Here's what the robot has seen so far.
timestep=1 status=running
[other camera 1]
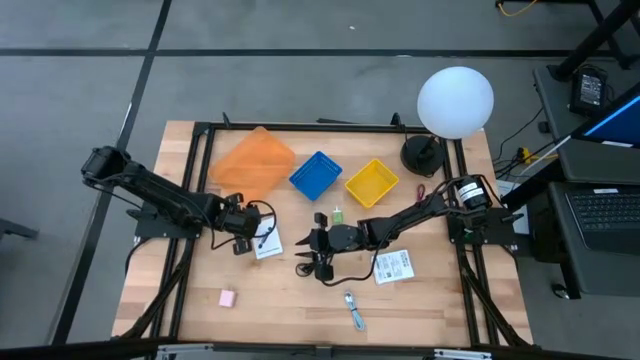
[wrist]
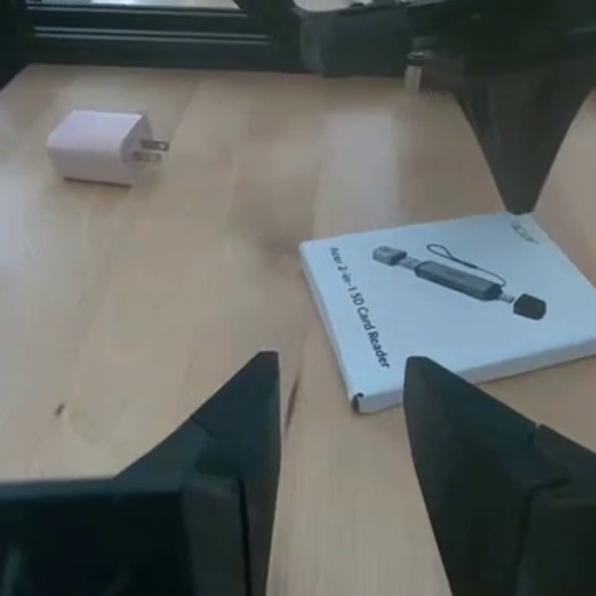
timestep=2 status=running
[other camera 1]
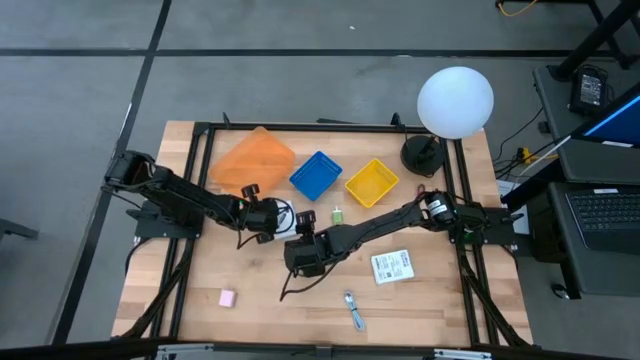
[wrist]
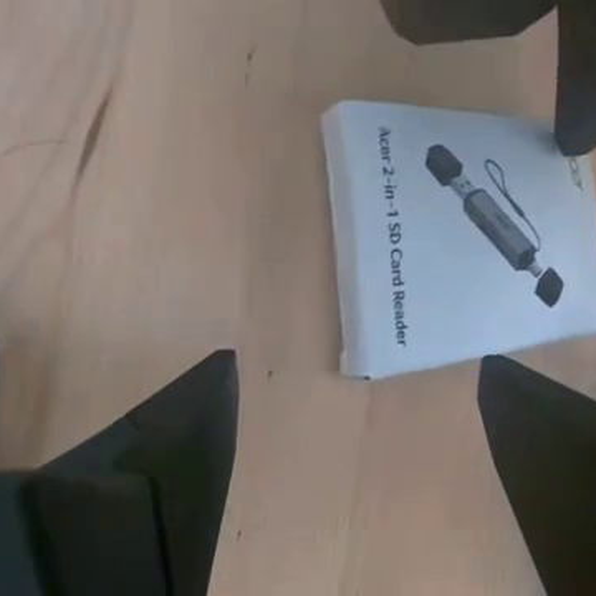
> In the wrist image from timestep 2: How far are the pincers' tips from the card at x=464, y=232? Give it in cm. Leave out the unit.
8.8
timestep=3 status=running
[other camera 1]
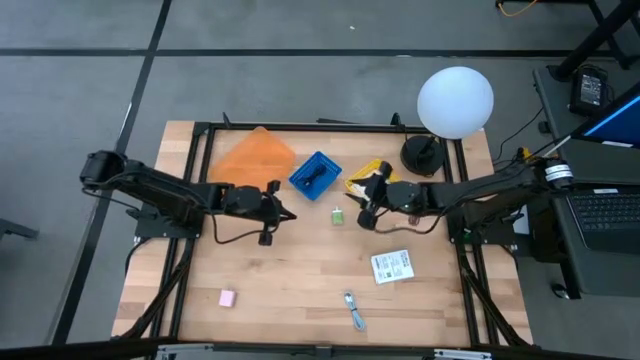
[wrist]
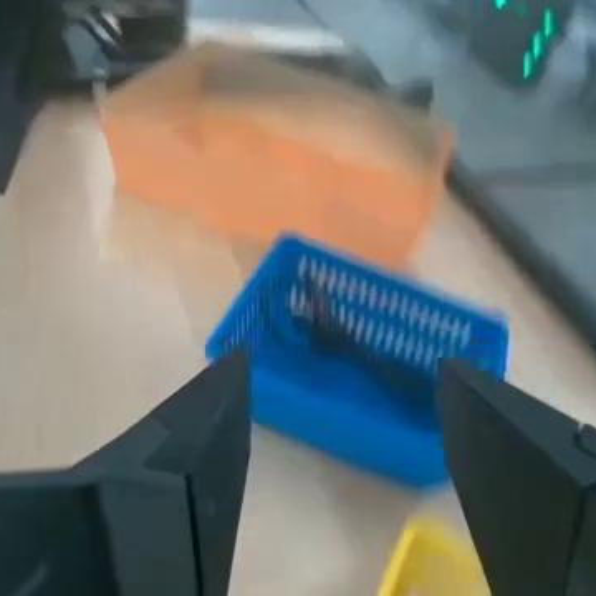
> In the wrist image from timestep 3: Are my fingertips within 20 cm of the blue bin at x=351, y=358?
no
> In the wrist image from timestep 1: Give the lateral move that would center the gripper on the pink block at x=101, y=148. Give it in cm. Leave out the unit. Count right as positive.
-12.1
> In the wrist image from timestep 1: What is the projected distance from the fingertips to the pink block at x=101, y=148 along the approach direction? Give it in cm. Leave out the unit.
19.8
